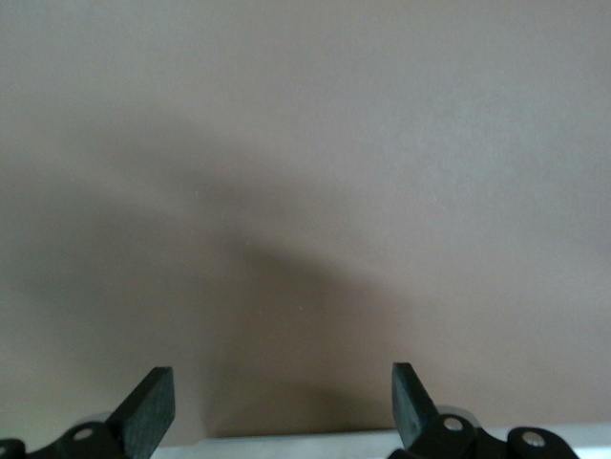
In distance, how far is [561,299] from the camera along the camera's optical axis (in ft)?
1.061

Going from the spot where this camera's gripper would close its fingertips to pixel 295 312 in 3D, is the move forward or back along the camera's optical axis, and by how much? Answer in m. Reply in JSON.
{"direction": "forward", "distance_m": 0.185}

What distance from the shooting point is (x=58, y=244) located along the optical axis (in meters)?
0.355

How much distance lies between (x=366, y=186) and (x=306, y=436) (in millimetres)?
257

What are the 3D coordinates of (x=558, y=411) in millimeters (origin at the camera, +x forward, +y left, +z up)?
(345, -235, -167)

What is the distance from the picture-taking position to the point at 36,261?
362 millimetres

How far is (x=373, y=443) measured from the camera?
1.173 ft

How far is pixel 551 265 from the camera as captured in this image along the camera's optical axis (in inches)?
12.50

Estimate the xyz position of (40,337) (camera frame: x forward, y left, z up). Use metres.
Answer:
(0.381, 0.278, -0.107)

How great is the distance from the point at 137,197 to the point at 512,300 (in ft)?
1.150

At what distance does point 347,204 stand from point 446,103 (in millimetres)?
114

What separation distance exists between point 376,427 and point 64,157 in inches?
15.54

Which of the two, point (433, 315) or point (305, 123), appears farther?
point (433, 315)

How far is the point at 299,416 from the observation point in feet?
1.227

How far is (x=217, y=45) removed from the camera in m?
0.303

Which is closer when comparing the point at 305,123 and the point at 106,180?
the point at 305,123

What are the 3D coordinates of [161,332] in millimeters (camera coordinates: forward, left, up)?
(367, 146, -98)

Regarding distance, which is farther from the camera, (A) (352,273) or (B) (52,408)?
(B) (52,408)

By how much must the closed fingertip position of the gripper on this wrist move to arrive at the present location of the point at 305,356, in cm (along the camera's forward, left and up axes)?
(19.4, -0.8, -5.6)

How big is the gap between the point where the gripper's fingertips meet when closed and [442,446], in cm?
8.3

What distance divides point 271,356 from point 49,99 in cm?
30.9

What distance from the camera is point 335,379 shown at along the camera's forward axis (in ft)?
1.184

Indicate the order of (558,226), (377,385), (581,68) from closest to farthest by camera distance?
(581,68) → (558,226) → (377,385)

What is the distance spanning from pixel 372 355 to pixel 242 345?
0.127m

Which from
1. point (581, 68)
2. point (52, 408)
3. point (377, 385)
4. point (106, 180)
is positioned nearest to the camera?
point (581, 68)

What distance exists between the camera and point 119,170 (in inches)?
13.13

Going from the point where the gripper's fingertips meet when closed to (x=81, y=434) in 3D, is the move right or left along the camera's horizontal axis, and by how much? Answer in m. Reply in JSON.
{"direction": "left", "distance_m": 0.053}
